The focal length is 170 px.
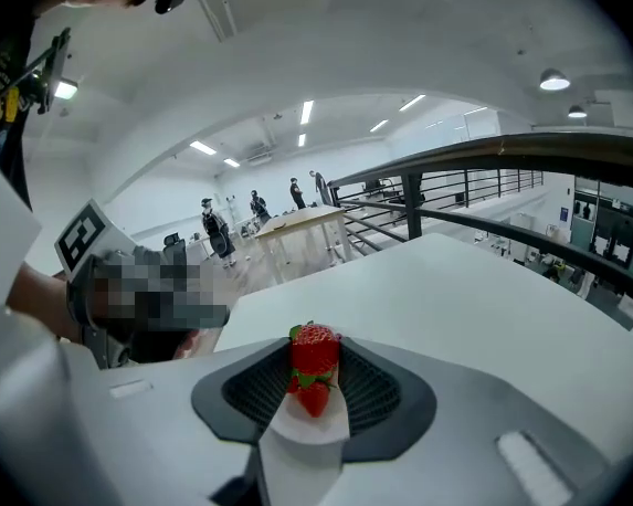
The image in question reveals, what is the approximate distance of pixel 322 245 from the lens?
10.209ft

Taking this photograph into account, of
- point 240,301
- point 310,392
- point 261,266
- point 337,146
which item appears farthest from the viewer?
point 337,146

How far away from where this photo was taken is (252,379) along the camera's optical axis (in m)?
0.063

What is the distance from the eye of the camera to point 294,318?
0.297 metres

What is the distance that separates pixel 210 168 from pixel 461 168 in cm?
731.0

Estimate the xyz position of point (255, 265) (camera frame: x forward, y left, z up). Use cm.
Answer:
(325.8, 123.2, -25.4)

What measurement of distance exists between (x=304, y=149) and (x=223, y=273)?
5.184m

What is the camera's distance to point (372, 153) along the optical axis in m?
5.850

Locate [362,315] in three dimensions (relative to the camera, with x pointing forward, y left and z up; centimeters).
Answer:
(25.5, -7.5, -10.2)

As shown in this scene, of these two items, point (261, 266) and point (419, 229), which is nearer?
point (419, 229)

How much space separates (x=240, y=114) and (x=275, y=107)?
44.7 centimetres

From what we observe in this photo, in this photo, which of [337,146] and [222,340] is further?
[337,146]

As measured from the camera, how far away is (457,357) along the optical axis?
0.138m

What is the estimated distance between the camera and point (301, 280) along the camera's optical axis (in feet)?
1.384

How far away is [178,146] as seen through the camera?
1.618 meters

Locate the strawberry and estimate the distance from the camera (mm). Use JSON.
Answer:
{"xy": [314, 352], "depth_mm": 91}

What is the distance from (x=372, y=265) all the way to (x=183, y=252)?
3.276 m

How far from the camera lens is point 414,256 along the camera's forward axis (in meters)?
0.360
